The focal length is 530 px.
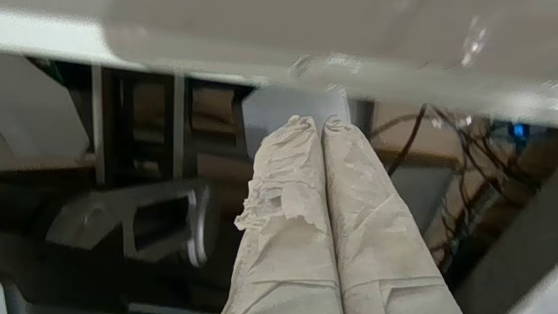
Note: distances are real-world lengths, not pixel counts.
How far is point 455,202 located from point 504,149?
153 millimetres

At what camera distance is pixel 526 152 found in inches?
38.90

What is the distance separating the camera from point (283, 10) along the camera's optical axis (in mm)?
191

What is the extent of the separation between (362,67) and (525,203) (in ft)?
3.229

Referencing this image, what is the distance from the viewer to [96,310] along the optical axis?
23.7cm

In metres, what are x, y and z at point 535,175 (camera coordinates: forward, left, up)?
(1.010, -0.491, -0.037)

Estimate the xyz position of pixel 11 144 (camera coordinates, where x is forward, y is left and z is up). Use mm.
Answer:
(910, 467, 21)

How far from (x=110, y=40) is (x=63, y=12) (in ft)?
0.063

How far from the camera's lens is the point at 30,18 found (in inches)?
6.98

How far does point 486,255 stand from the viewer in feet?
3.520

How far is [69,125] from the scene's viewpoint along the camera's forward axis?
0.863 m

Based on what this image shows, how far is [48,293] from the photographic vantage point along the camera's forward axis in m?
0.247

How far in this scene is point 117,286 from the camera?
24.8 cm

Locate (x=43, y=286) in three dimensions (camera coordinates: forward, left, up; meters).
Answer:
(0.251, 0.114, -0.063)

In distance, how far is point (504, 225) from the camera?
108.1 centimetres

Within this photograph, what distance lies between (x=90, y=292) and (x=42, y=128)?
711mm

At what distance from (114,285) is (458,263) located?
40.60 inches
